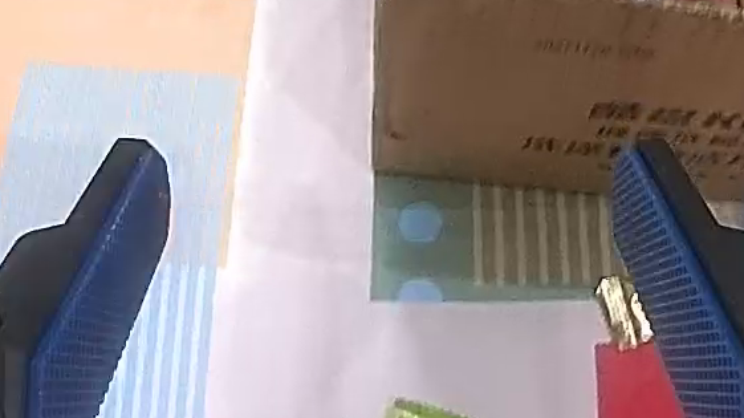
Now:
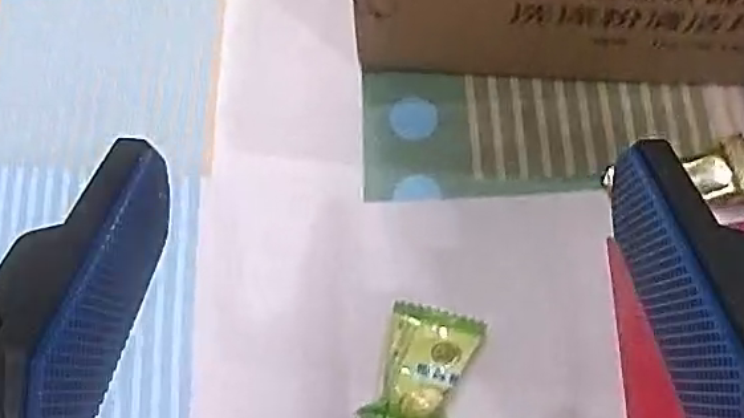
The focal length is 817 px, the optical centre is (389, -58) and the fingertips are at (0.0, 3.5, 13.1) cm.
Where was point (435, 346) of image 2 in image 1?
out of view
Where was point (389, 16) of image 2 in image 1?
[405, 138]
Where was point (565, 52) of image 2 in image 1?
[570, 172]
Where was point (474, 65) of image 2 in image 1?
[483, 175]
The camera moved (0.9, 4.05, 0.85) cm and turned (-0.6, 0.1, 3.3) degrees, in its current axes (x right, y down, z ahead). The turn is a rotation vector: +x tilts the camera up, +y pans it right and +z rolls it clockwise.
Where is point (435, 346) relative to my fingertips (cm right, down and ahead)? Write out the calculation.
In image 1: out of view, so can't triangulate
Depth ~ 24.0 cm
Right of the camera ~ 1.5 cm
Down from the camera ~ 13.0 cm
From the fingertips = (right, down, depth) - fingertips = (1.5, 13.0, 24.0) - (0.0, 3.5, 13.1) = (1.5, 9.5, 10.9) cm
Would closing now pinch that exact spot? no
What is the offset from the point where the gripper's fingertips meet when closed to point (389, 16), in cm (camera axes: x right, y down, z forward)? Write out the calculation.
In image 1: (405, 138)
Lens distortion: small
With the camera's turn undone = (405, 138) rotated by (0.6, -0.1, -3.3) degrees = (415, 128)
Disparity in y = 128 - 16 = 112 px
Pixels from centre = 128 - (-58) = 186 px
Depth = (focal length * move down - pixels from centre * move ahead) / disparity = (817 * 4.05 - 186 * 0.85) / 112 = (3308.85 - 158.1) / 112 = 3150.75 / 112 = 28.1 cm
Right of the camera = (x - centre x) * depth / focal length = (389 - 389) * 28.1 / 817 = 0.0 cm
Down from the camera = (y - centre y) * depth / focal length = (16 - (-58)) * 28.1 / 817 = 2.5 cm
From the fingertips = (right, down, depth) - fingertips = (0.0, 2.5, 28.1) - (0.0, 3.5, 13.1) = (0.0, -1.0, 15.0) cm
Would closing now pinch that exact spot? no
